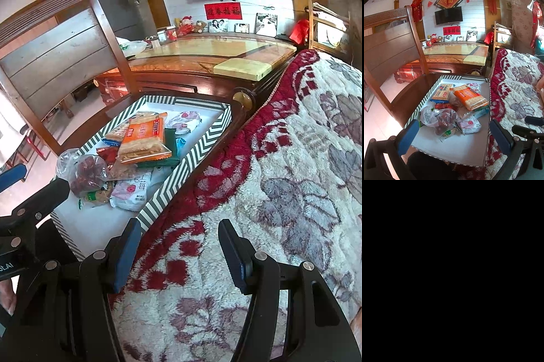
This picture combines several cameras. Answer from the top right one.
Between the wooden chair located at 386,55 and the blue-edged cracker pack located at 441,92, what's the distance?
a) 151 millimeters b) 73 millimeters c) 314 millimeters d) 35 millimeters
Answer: c
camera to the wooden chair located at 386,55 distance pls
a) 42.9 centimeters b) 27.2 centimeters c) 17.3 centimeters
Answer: b
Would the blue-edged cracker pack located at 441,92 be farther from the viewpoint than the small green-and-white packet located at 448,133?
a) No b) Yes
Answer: b
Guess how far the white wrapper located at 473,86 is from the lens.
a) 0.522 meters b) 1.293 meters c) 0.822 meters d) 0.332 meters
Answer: d
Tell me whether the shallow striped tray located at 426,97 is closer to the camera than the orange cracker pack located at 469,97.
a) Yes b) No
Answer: b
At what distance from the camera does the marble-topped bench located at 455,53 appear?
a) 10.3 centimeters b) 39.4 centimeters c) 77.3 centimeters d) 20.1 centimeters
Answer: c
